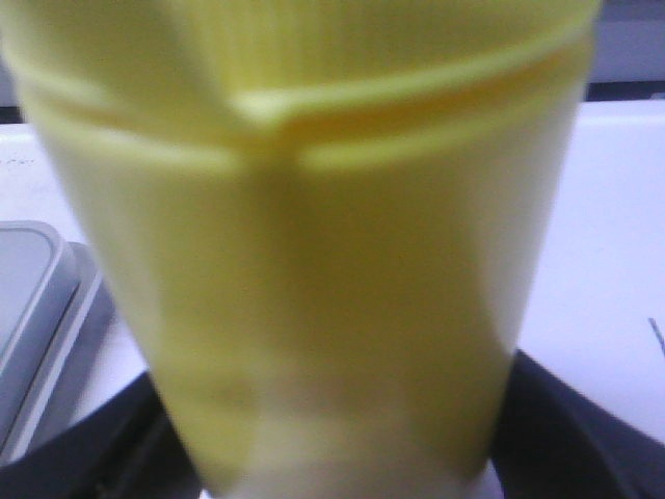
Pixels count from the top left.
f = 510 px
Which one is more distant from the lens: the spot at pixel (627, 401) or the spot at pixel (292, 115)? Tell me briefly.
The spot at pixel (627, 401), I'd say.

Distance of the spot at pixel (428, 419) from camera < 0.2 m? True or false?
true

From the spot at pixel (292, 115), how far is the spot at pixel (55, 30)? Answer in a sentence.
I get 0.080 m.

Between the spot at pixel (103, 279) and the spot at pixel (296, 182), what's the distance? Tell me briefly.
0.169 m

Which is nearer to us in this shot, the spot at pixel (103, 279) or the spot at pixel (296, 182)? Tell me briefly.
The spot at pixel (296, 182).

